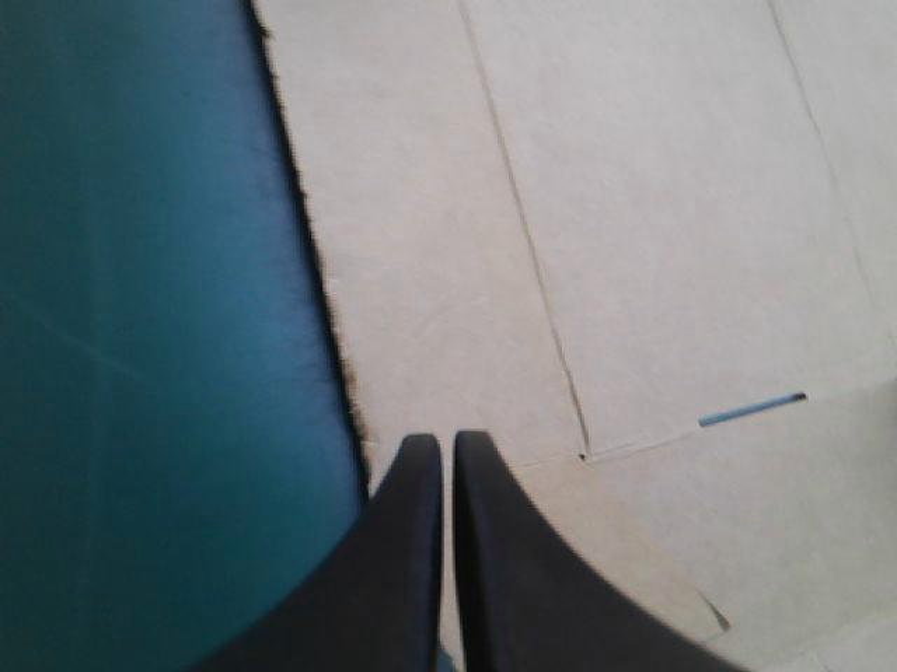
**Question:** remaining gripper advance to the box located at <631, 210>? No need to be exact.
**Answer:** Close to 9 inches.

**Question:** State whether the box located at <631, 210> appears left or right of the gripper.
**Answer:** Right for the box located at <631, 210>.

